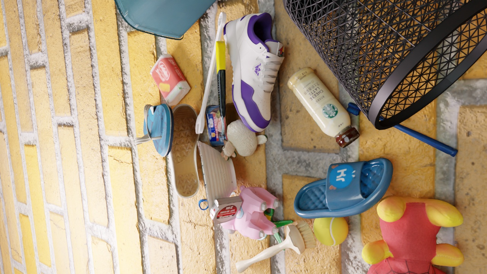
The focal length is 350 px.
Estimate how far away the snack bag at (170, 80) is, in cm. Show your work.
Edge pixels: (158, 59), (180, 100)
Real size parallel to the image plane ~ 12.1 cm
Size in the image = sqrt((180 - 158)**2 + (100 - 59)**2) = 47 px
Depth = focal length * real size / size in the image = 350 * 12.1 / 47 = 90.1 cm
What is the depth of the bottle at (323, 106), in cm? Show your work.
Edge pixels: (295, 72), (352, 142)
Real size parallel to the image plane ~ 16.7 cm
Size in the image = sqrt((352 - 295)**2 + (142 - 72)**2) = 90 px
Depth = focal length * real size / size in the image = 350 * 16.7 / 90 = 64.9 cm
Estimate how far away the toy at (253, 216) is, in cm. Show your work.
Edge pixels: (220, 224), (275, 225)
Real size parallel to the image plane ~ 12.2 cm
Size in the image = sqrt((275 - 220)**2 + (225 - 224)**2) = 55 px
Depth = focal length * real size / size in the image = 350 * 12.2 / 55 = 77.6 cm
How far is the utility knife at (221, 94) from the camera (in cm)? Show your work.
Edge pixels: (220, 41), (223, 135)
Real size parallel to the image plane ~ 19.8 cm
Size in the image = sqrt((223 - 220)**2 + (135 - 41)**2) = 94 px
Depth = focal length * real size / size in the image = 350 * 19.8 / 94 = 73.7 cm
